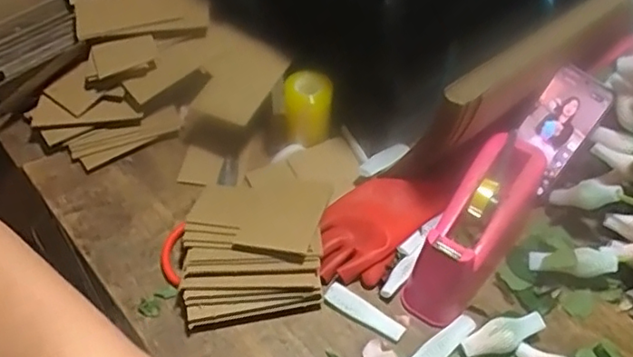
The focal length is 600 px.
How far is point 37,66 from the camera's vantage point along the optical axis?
2.497 ft

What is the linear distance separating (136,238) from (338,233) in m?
0.232

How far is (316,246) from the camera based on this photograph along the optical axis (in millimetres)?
626

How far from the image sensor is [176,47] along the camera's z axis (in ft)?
2.517

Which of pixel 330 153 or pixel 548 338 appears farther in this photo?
pixel 330 153

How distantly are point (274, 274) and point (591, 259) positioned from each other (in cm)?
33.1

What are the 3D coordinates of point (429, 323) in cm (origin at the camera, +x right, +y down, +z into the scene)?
(11.7, 15.0, 62.0)

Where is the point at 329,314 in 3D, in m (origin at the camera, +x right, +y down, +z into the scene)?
(0.014, 0.143, 0.628)

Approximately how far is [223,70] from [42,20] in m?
0.265

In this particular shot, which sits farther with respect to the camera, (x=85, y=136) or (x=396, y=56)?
(x=85, y=136)

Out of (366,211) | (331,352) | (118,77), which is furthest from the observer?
(118,77)

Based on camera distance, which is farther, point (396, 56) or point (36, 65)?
point (36, 65)

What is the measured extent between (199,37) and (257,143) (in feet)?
0.513

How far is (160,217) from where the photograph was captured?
0.701m

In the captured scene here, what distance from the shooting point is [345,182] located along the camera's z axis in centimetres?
70.3

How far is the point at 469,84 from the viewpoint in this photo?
566mm

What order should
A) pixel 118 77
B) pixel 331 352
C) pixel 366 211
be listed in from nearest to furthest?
pixel 331 352 → pixel 366 211 → pixel 118 77

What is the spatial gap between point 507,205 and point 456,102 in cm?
13.2

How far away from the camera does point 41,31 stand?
788 millimetres

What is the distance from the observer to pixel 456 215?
2.055 feet

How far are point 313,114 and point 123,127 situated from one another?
0.804ft

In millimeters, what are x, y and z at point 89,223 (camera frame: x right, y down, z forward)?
(-267, 53, 698)

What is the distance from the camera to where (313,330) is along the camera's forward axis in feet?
2.048
